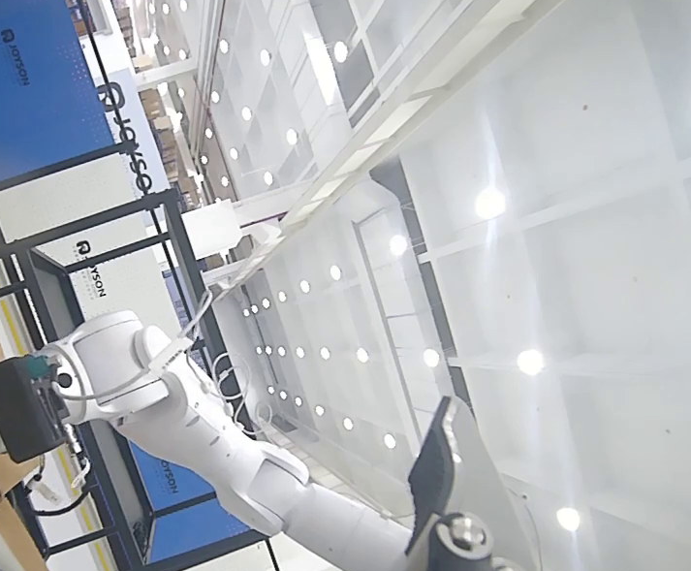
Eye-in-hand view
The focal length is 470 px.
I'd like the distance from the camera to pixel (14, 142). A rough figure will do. 284 cm from the camera.
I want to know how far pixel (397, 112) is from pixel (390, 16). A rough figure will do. Close to 77 cm.
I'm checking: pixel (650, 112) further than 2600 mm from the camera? Yes.
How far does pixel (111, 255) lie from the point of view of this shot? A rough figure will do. Looks like 129 cm.
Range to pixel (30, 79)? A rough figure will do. 291 cm, roughly.
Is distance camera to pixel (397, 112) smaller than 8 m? Yes.
